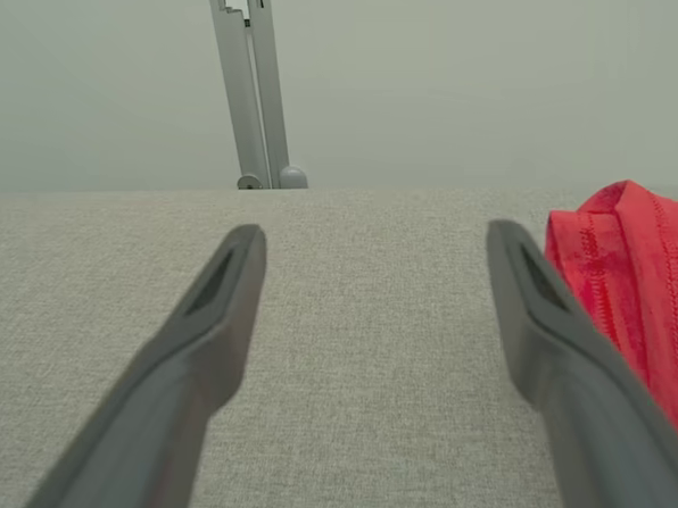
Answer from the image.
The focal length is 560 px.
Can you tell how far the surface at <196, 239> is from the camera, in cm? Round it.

Roughly 42 centimeters

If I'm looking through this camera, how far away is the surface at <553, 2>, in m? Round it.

Roughly 0.65 meters

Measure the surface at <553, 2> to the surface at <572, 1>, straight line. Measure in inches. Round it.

Roughly 1 inch

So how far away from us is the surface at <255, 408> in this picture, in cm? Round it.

Roughly 29 centimeters

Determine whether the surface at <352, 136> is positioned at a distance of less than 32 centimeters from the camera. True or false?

False

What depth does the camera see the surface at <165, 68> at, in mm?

Roughly 745 millimeters

